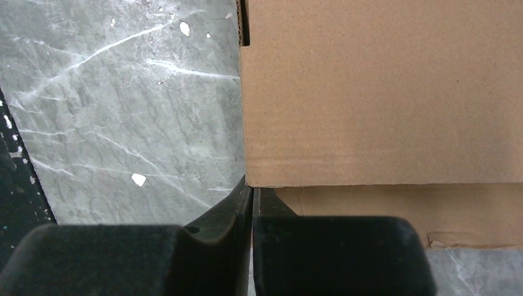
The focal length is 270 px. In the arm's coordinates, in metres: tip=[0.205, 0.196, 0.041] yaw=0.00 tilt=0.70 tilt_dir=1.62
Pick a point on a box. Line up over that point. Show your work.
Box: at (382, 79)
Going straight down, the gripper lands at: (260, 165)
Gap right in the image ~ 0.054 m
Gap up in the image ~ 0.052 m
Image right, in the arm's axes = (cos(yaw), sin(yaw)) = (cos(0.00), sin(0.00)) = (1.000, 0.000)
Image up, in the arm's axes = (-sin(yaw), cos(yaw)) = (0.000, 1.000)
Move = gap right * image right + gap up * image up = 0.054 * (1.000, 0.000) + 0.052 * (0.000, 1.000) = (0.054, 0.052) m
New position = tip + move = (0.205, 0.196) + (0.054, 0.052) = (0.259, 0.248) m
Length of the move = sqrt(0.054**2 + 0.052**2) = 0.075 m
Lined up before the move (within 0.02 m)? 0.075 >= 0.02, so no
